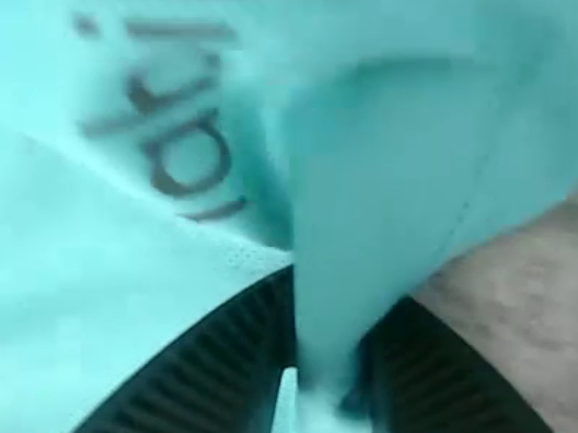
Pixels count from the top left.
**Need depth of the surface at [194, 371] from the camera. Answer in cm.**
Close to 10.2cm.

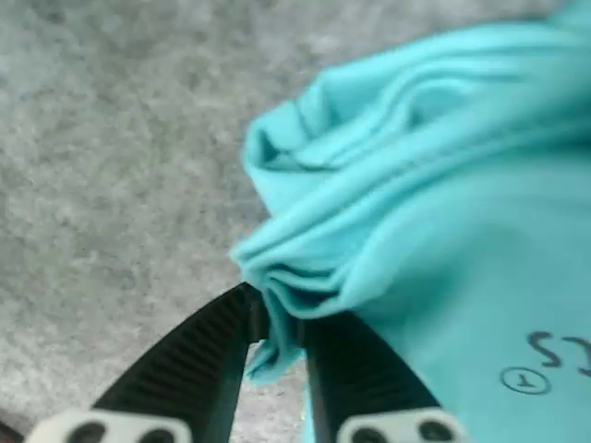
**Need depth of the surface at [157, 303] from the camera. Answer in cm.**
Close to 14.8cm.

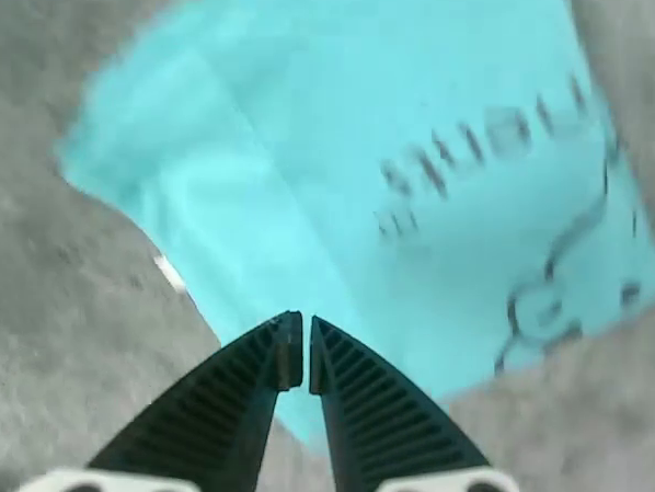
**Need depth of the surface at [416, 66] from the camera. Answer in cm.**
Close to 16.6cm.

